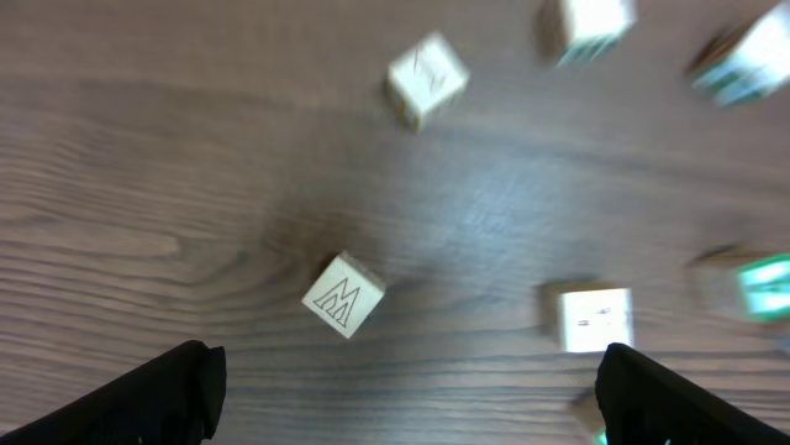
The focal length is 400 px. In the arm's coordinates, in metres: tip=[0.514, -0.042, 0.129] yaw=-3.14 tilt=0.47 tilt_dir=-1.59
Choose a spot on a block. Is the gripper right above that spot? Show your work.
Block: pixel (343, 296)
Spot straight below the gripper: (392, 286)
Offset right in the image ≈ -0.024 m
Offset up in the image ≈ -0.001 m
Image right, in the arm's axes = (cos(yaw), sin(yaw)) = (cos(-3.14), sin(-3.14)) = (-1.000, -0.002)
Image up, in the arm's axes = (-sin(yaw), cos(yaw)) = (0.002, -1.000)
Move = offset right × image right + offset up × image up = -0.024 × (-1.000, -0.002) + (-0.001) × (0.002, -1.000) = (0.024, 0.001) m
Target = tip + move = (0.514, -0.042) + (0.024, 0.001) = (0.538, -0.041) m
Distance to move = √(0.024² + 0.001²) = 0.024 m
Lined up (within 0.02 m)? 0.024 ≥ 0.02, so no
